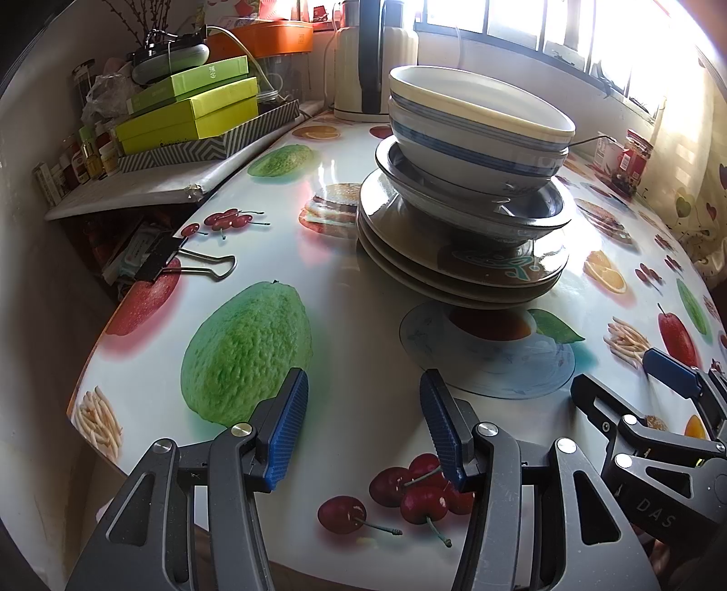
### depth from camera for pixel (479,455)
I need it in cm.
roughly 6.8 centimeters

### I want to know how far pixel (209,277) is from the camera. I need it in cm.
roughly 17.1 centimeters

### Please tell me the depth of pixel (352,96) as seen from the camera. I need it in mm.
roughly 358 millimeters

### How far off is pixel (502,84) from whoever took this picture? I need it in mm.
roughly 134 millimeters

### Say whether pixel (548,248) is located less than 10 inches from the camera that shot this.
yes

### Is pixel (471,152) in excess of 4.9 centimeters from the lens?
yes

